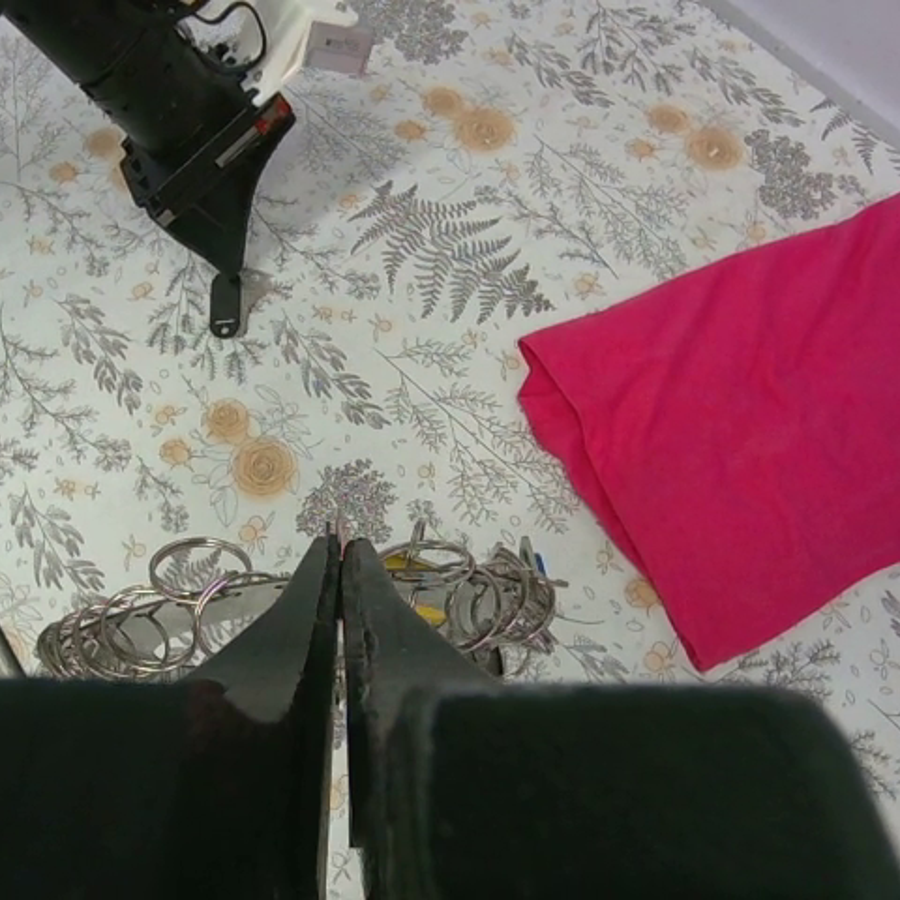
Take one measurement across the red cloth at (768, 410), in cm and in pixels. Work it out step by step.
True span: about 22.4 cm
Endpoints: (712, 264), (839, 593)
Span in the image = sqrt((839 - 712)^2 + (593 - 264)^2) = 353 px
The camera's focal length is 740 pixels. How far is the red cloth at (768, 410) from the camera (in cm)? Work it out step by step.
Distance = focal length * true span / span in the image = 740 * 22.4 / 353 = 47.0 cm
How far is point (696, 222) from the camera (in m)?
0.519
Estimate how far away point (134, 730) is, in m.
0.033
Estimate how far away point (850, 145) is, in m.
0.541
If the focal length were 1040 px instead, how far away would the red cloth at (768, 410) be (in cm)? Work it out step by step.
Distance = focal length * true span / span in the image = 1040 * 22.4 / 353 = 66.0 cm
